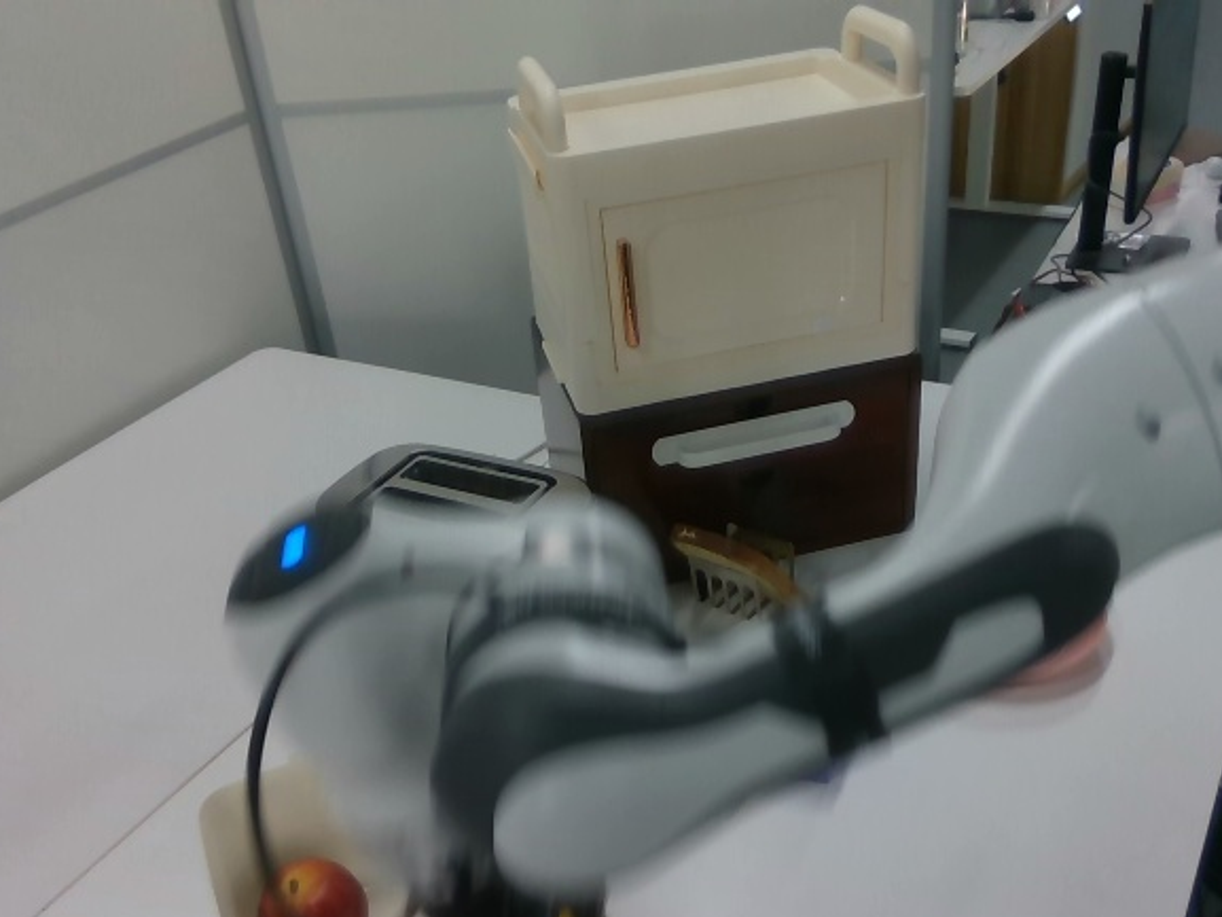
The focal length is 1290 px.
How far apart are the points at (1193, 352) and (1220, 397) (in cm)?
1.9
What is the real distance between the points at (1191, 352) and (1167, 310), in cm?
2.0
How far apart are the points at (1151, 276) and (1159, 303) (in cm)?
2.1
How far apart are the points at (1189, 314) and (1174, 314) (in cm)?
0.5
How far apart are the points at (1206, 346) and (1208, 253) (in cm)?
5.3
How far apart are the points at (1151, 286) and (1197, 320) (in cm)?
2.6
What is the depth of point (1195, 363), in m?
0.464
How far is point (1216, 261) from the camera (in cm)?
48.7
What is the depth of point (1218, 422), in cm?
46.2
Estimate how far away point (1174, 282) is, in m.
0.484
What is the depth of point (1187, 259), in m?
0.498
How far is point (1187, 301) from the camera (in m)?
0.475
